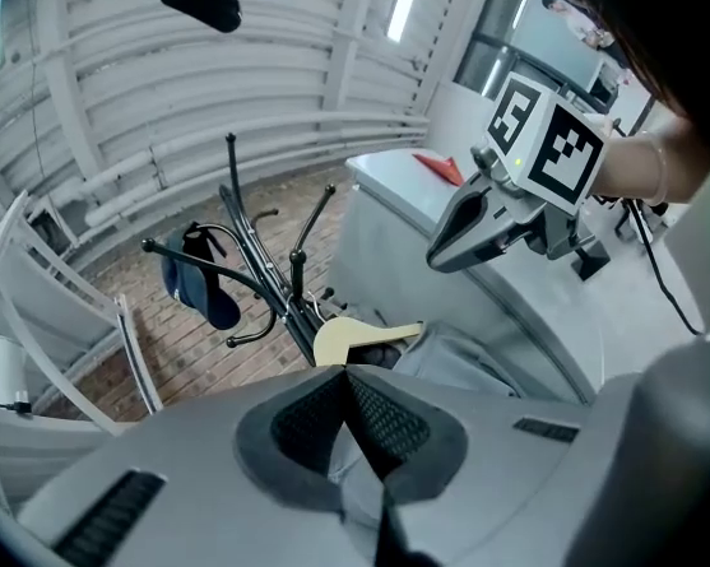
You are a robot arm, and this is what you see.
Q: Which is closest to the camera between the spot at [355, 154] and the spot at [427, 213]? Tell me briefly.
A: The spot at [427, 213], it seems.
Q: So is the spot at [298, 172] further from the camera than 300 cm, would you say?
A: No.
Q: What's the 3D distance the spot at [282, 280] to the spot at [298, 172] in cm? A rough figure will do. Tell me briefly.
A: About 147 cm, straight-line.
Q: I need to know which of the spot at [282, 280] and the spot at [273, 196] is farther from the camera. Tell me briefly.
A: the spot at [273, 196]
Q: Can you tell if the spot at [196, 218] is more than 60 cm away from the camera?
A: Yes.
Q: Estimate the distance from the camera to the spot at [289, 278]. I need it in cm. A rough figure will do. Tell me briefly.
A: The depth is 89 cm.
Q: Next, the distance between the spot at [427, 213] and the spot at [355, 154]. I need it in cm. A rough figure will do. Tell me briefly.
A: Approximately 198 cm.
